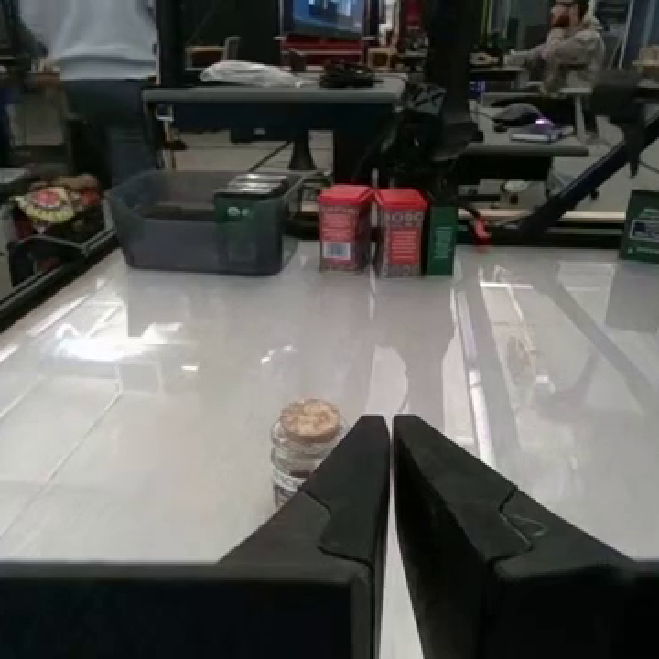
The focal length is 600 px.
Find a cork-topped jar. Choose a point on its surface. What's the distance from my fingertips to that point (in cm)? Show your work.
Where the fingertips would meet: at (391, 439), depth ≈ 11.0 cm
Cork-topped jar: at (308, 427), depth ≈ 28.1 cm
Forward = object depth - fingertip depth = 28.1 - 11.0 = 17.1 cm
Right of the fingertips ≈ -2.3 cm
Down from the fingertips ≈ 2.4 cm
Straight-line distance = √(forward² + right² + down²) = √(17.1² + (-2.3)² + 2.4²) = 17.4 cm
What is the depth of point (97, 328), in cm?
51.9
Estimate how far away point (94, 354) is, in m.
0.478
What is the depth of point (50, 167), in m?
3.778
